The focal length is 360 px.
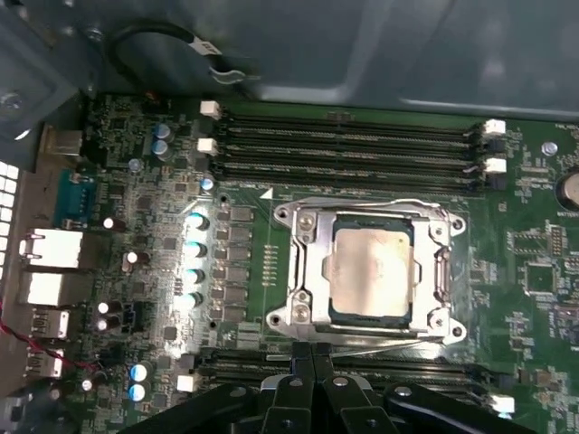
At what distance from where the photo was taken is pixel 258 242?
0.190 metres

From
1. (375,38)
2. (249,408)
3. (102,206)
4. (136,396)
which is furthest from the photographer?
(102,206)

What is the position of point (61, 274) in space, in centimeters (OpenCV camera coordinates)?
(-10.2, 2.4, 16.0)

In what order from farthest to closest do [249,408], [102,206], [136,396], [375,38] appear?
[102,206]
[136,396]
[375,38]
[249,408]

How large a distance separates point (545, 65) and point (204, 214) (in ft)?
0.570

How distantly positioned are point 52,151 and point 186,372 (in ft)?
0.414

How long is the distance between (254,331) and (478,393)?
0.374 ft

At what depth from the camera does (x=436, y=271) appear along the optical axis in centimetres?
18.3

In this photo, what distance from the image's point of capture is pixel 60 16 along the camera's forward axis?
13.1cm

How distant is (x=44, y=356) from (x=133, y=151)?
0.110 metres

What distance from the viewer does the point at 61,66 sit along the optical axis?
0.140 meters

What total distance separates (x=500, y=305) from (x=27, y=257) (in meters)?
0.232

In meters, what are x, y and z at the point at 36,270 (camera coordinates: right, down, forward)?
(-0.113, 0.022, 0.160)

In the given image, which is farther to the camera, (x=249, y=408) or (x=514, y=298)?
(x=514, y=298)

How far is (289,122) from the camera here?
19.7 centimetres

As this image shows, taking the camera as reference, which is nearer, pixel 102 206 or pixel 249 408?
pixel 249 408

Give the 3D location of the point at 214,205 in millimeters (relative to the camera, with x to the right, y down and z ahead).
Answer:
(-39, -8, 193)

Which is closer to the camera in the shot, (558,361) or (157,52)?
(157,52)

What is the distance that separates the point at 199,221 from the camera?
0.183 meters

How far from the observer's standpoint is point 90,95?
0.164 m

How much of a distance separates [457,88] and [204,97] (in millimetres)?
134

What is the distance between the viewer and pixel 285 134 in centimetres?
19.7

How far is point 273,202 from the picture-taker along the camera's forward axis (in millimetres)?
193
